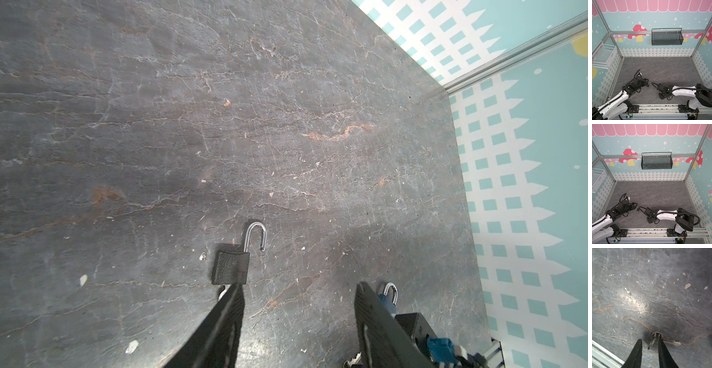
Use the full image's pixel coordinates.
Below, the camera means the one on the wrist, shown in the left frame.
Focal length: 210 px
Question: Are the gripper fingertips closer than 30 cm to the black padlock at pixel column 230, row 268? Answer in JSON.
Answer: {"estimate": true}

